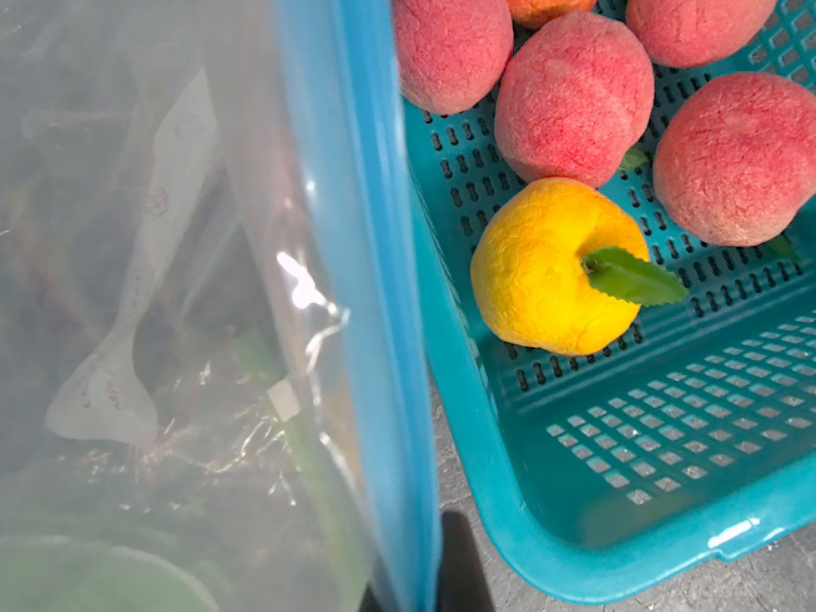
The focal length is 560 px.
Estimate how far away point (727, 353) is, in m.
0.268
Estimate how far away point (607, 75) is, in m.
0.241
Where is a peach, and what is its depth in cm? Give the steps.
Position in the image: (578, 77)
Edges: (500, 91), (651, 105)
Apparent size = sqrt((651 - 500)^2 + (105 - 91)^2) = 152 px
Real size: about 6.7 cm
Depth = focal length * real size / apparent size = 560 * 6.7 / 152 = 24.7 cm
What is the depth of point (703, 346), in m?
0.281
